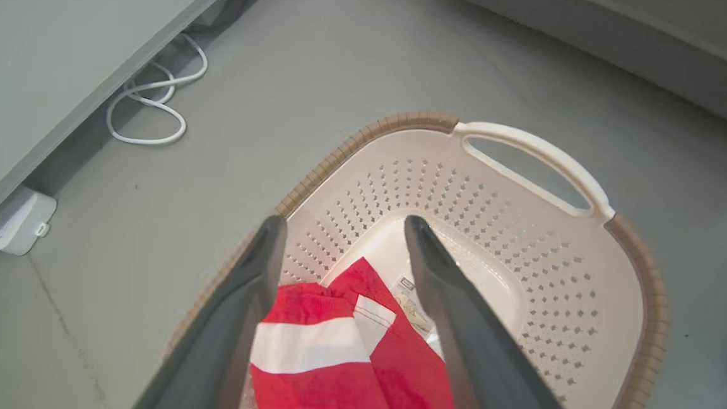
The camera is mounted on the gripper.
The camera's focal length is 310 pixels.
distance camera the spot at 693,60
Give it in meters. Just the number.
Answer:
0.289
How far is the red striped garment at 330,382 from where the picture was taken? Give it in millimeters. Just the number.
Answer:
247
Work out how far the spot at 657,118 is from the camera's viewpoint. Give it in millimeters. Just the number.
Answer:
377
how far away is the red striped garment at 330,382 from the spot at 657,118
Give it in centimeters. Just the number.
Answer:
48.4
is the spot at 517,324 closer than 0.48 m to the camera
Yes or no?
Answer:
yes
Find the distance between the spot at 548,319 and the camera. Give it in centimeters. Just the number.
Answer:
26.7
